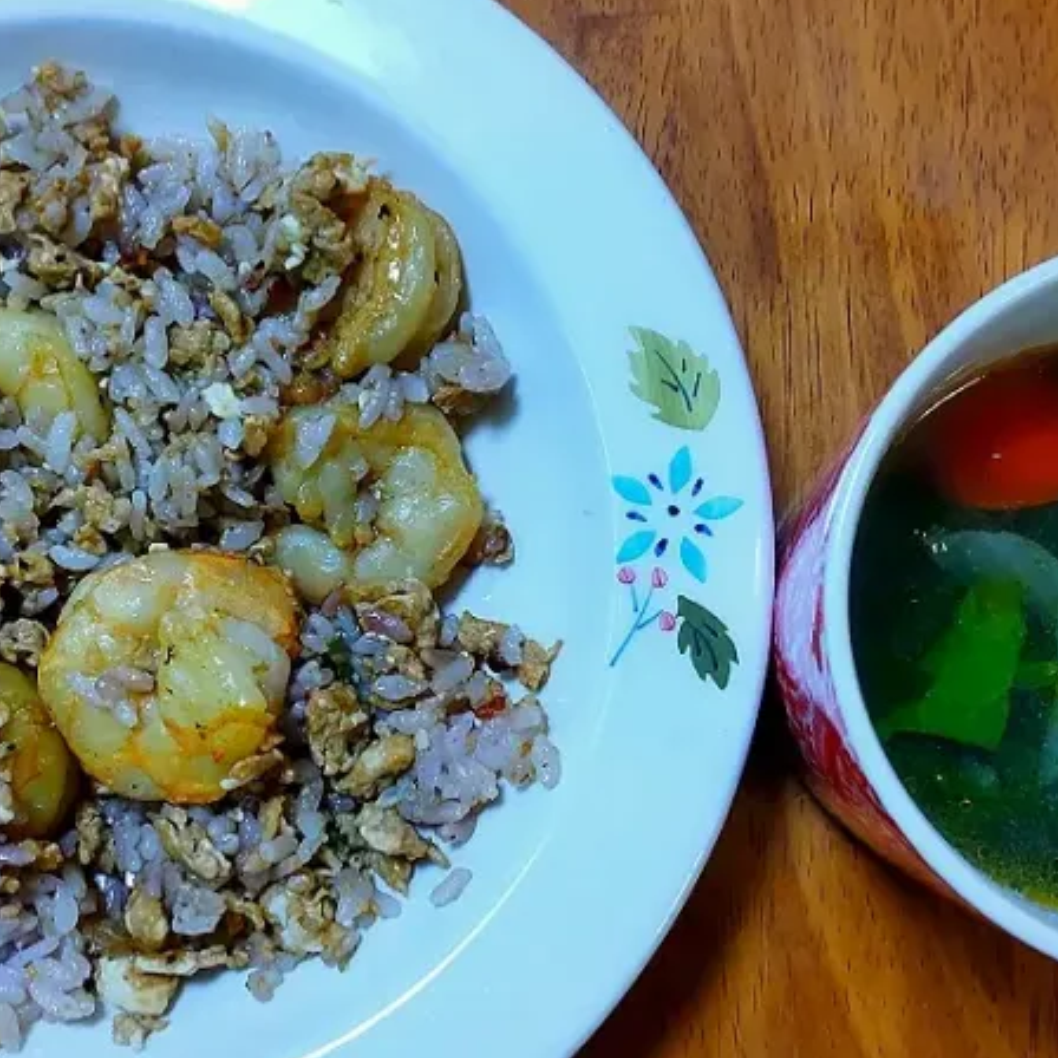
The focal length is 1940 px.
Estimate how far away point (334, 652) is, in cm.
32.0
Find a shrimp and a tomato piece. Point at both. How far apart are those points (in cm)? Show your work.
Shrimp: pixel (173, 674), depth ~ 30.2 cm
Tomato piece: pixel (1011, 442), depth ~ 29.8 cm
Difference in the image plane ~ 13.4 cm
Depth difference = 30.2 - 29.8 = 0.4 cm
Distance = sqrt(difference in the image plane**2 + depth difference**2) = sqrt(13.4**2 + 0.4**2) = 13.4 cm
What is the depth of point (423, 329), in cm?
32.8
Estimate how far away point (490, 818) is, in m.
0.32
